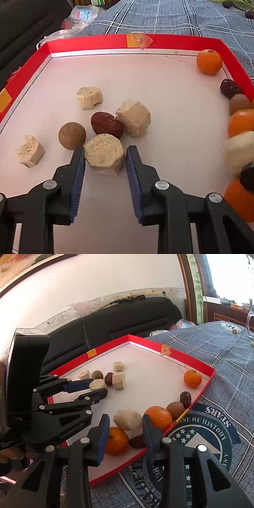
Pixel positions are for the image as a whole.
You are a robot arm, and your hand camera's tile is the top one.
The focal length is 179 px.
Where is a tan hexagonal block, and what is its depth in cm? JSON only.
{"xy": [105, 155], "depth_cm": 11.4}
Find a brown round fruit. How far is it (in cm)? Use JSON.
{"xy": [72, 135], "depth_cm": 13.2}
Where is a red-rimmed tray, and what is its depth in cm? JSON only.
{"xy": [100, 43], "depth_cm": 24.2}
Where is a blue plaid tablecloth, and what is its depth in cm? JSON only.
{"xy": [164, 11], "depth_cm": 35.6}
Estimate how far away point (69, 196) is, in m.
0.07
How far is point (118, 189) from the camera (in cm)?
11.5
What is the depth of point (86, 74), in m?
0.22
